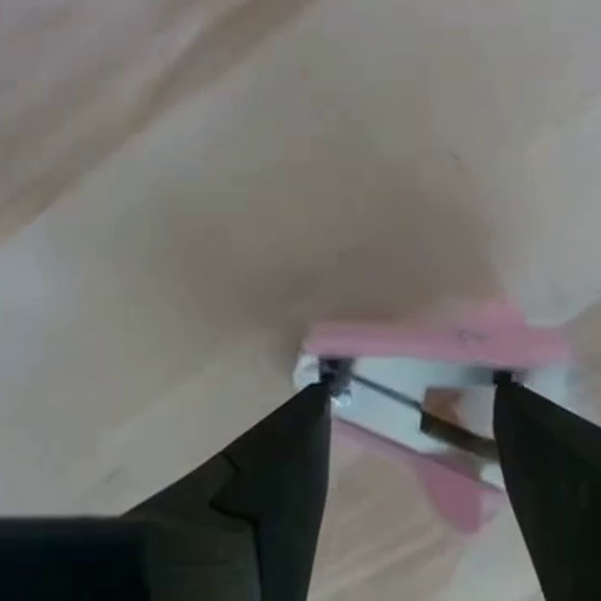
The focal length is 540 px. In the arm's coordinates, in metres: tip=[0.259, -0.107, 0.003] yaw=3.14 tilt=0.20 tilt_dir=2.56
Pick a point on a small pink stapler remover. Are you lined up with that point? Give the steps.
Small pink stapler remover: pixel (414, 401)
Where the gripper would land: (404, 369)
Gap right in the picture ≈ 0.004 m
Gap up in the picture ≈ -0.012 m
Picture right, in the arm's axes = (cos(yaw), sin(yaw)) = (cos(3.14), sin(3.14)) = (-1.000, 0.002)
Picture up, in the arm's axes = (-sin(yaw), cos(yaw)) = (-0.002, -1.000)
Move = gap right × picture right + gap up × picture up = 0.004 × (-1.000, 0.002) + (-0.012) × (-0.002, -1.000) = (-0.004, 0.012) m
Target = tip + move = (0.259, -0.107) + (-0.004, 0.012) = (0.255, -0.095) m
Length of the move = √((-0.004)² + 0.012²) = 0.013 m
Lined up (within 0.02 m)? 0.013 < 0.02, so yes
